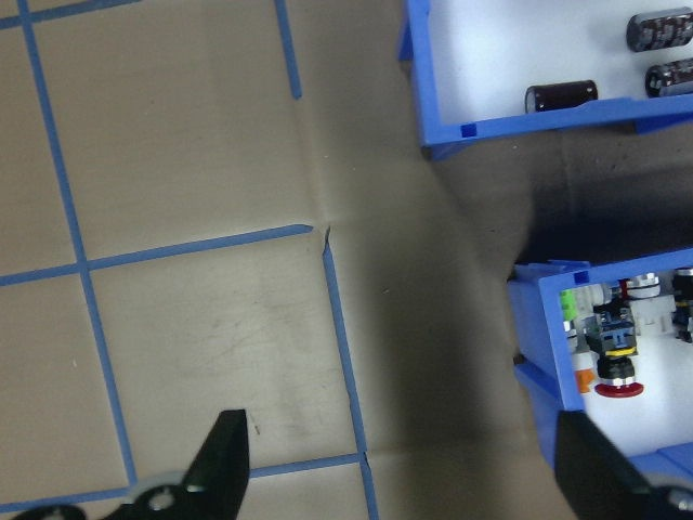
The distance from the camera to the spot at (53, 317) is 50.1 centimeters.
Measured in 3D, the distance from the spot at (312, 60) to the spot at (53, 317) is 36.0 centimeters.
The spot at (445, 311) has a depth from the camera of 48.5 centimeters.
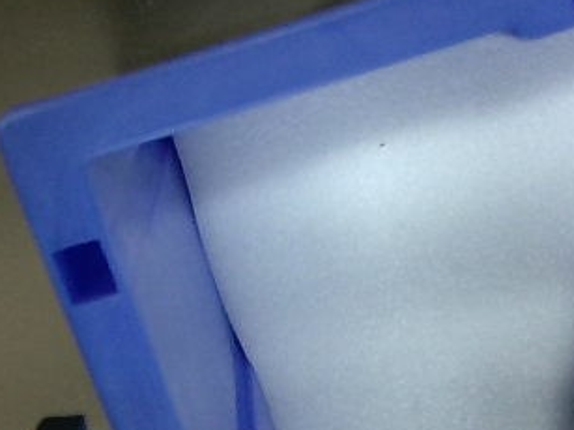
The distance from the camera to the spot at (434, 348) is 26.6 centimeters.
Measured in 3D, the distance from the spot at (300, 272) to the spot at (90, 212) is 11.8 centimeters.
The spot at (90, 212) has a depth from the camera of 14.3 centimeters.
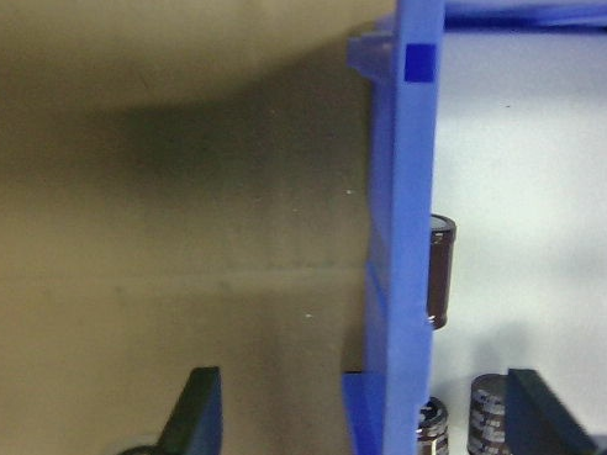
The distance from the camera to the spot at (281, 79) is 28.8 centimeters.
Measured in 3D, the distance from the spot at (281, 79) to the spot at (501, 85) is 11.1 centimeters.
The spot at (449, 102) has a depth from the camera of 28.5 centimeters.
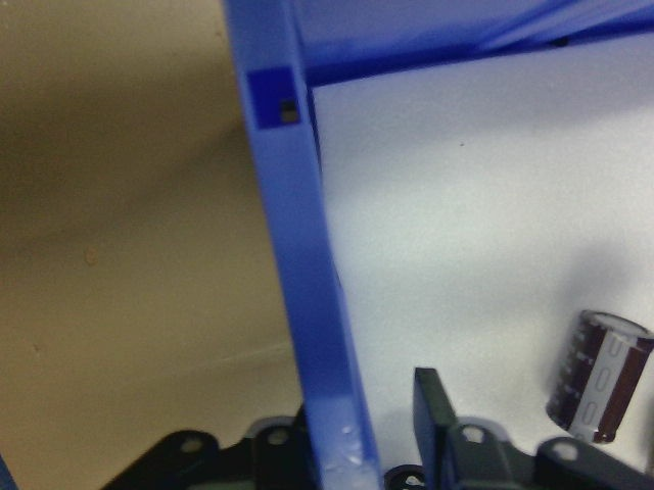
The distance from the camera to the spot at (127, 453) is 23.2 centimeters.
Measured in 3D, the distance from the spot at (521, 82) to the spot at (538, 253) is 7.2 centimeters.
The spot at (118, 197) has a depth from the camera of 20.5 centimeters.
